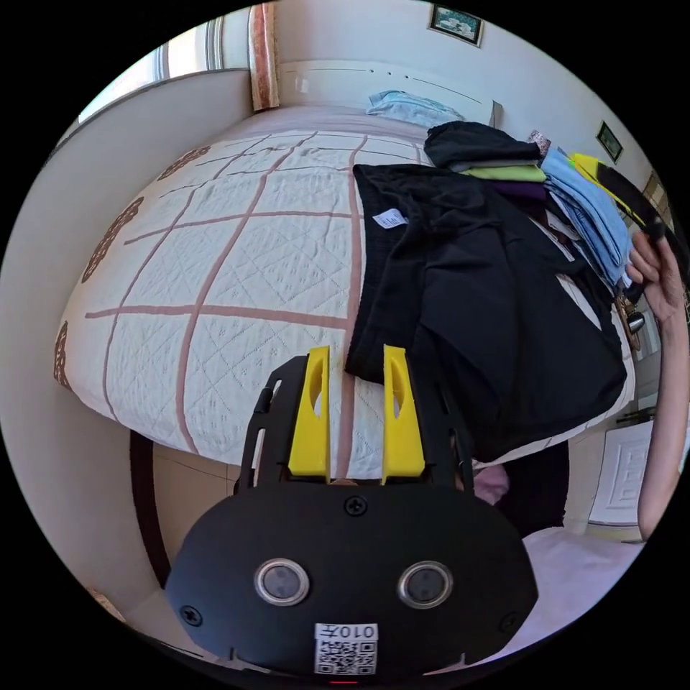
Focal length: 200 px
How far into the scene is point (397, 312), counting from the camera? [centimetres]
22.2 centimetres
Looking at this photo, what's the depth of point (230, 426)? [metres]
0.202 metres
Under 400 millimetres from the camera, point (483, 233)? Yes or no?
yes
